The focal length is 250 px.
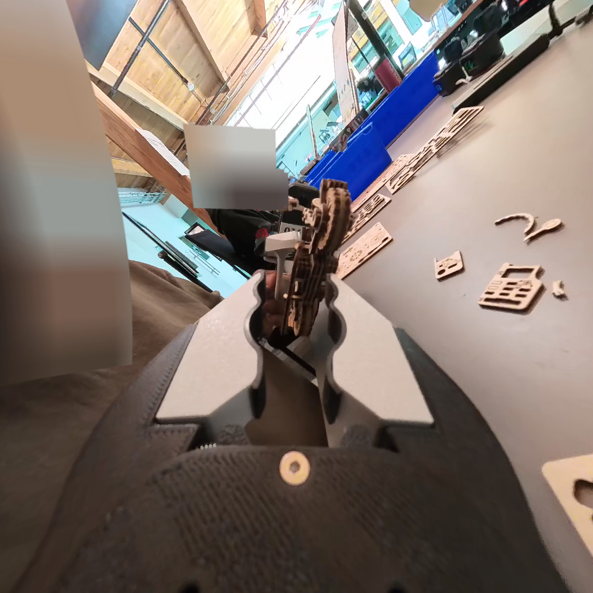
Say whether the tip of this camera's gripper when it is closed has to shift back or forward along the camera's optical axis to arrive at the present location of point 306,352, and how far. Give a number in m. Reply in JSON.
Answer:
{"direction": "forward", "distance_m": 0.159}

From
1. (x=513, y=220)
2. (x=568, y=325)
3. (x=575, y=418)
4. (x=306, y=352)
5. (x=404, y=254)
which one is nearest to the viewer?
(x=575, y=418)

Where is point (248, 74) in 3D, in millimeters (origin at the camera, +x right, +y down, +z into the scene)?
(-947, -4349, 4876)

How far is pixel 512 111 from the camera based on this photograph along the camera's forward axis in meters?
0.327

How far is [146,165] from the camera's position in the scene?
1826mm

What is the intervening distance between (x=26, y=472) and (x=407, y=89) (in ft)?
3.590

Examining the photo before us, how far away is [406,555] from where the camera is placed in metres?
0.040

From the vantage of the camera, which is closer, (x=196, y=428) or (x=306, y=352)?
(x=196, y=428)

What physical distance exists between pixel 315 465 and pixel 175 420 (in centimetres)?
3.6

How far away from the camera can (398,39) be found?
4031 mm

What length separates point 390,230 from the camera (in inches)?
14.27

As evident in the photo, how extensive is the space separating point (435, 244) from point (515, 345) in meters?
0.145

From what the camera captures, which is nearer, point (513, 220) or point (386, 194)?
point (513, 220)

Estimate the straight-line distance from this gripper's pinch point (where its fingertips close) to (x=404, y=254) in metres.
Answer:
0.188

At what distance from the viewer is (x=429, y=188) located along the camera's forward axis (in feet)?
1.179

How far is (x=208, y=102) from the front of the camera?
499.8cm

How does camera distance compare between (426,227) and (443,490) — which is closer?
(443,490)

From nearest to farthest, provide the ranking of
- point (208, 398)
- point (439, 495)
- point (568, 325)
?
point (439, 495)
point (208, 398)
point (568, 325)

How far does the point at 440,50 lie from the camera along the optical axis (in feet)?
7.212

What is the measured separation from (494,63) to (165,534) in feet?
2.858

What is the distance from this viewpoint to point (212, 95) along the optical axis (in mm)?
4997

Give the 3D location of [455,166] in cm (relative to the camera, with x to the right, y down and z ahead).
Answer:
(22.1, -18.1, 34.6)

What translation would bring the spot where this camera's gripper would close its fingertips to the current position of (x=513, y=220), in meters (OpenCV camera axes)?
(0.175, -0.047, 0.048)

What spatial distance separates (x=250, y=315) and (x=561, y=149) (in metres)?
0.301

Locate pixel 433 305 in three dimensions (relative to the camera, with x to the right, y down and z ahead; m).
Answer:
(0.111, 0.008, 0.202)

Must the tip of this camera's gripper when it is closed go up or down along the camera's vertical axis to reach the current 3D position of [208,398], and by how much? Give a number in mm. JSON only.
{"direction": "down", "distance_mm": 42}

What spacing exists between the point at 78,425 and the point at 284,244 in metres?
0.184
